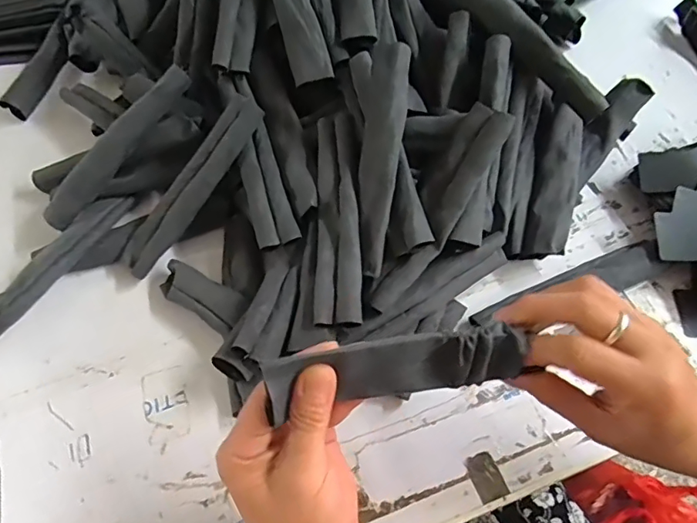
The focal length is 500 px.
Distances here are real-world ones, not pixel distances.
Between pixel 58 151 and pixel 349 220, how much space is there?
1.192ft

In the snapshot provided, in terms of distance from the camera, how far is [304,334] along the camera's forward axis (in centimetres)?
37.5

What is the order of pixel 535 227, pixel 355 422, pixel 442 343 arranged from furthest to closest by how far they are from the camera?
pixel 535 227 → pixel 355 422 → pixel 442 343

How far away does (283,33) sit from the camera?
1.507ft

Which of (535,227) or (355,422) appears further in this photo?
(535,227)

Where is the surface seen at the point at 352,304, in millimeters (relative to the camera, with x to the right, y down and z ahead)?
(3, 33, 378)

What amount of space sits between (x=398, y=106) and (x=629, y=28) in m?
0.443

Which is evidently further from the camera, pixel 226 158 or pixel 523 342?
pixel 226 158

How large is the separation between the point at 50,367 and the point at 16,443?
6.2 cm

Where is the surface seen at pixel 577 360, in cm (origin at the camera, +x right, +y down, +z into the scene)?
(11.9, 5.2, 25.9)

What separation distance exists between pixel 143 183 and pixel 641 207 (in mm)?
482

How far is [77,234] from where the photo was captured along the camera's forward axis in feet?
1.470

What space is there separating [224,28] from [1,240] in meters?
0.303

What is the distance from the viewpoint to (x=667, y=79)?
0.583m

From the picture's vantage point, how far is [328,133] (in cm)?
43.6

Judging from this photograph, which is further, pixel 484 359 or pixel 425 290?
pixel 425 290

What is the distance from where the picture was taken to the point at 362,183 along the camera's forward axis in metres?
0.406

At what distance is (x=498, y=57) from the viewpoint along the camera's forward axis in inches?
16.73

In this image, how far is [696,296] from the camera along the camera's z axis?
0.428m

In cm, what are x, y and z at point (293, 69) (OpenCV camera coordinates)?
(-5.0, -17.5, 45.4)

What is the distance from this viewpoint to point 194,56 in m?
0.497

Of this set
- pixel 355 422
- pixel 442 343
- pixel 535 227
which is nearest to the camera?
pixel 442 343

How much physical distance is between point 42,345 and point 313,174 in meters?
0.278
